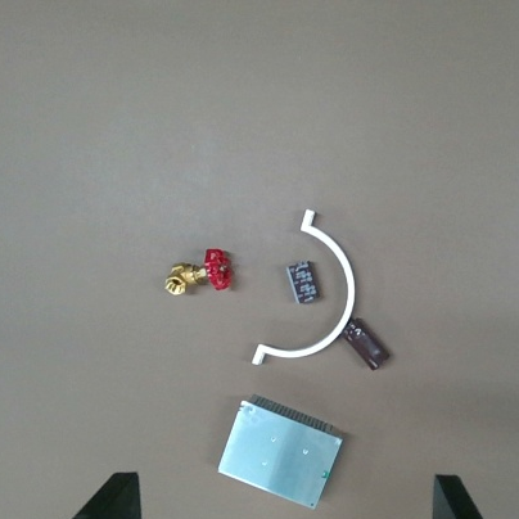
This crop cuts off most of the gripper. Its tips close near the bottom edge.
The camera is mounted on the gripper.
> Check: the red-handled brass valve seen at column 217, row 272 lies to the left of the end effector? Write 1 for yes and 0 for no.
1
